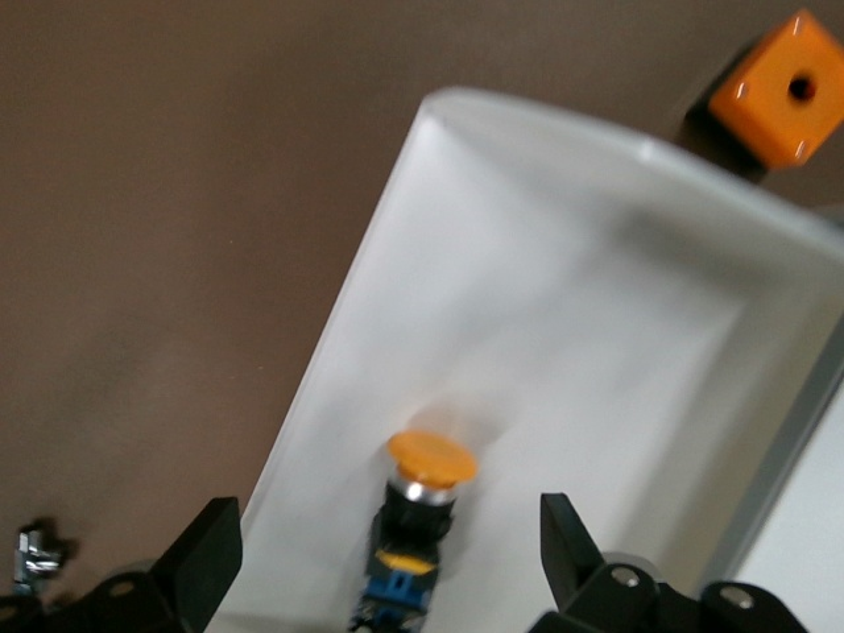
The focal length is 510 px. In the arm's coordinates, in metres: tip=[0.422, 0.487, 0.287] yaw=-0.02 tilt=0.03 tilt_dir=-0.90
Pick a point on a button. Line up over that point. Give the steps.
Button: pixel (433, 459)
Where the gripper would land: (397, 419)
Gap right in the image ≈ 0.016 m
Gap up in the image ≈ -0.016 m
Image right, in the arm's axes = (cos(yaw), sin(yaw)) = (cos(-0.02), sin(-0.02)) = (1.000, -0.020)
Image up, in the arm's axes = (-sin(yaw), cos(yaw)) = (0.020, 1.000)
Move = gap right * image right + gap up * image up = 0.016 * (1.000, -0.020) + (-0.016) * (0.020, 1.000) = (0.016, -0.016) m
Target = tip + move = (0.422, 0.487) + (0.016, -0.016) = (0.438, 0.471) m
Length of the move = sqrt(0.016^2 + (-0.016)^2) = 0.023 m
Lined up before the move (within 0.02 m)? 0.023 >= 0.02, so no
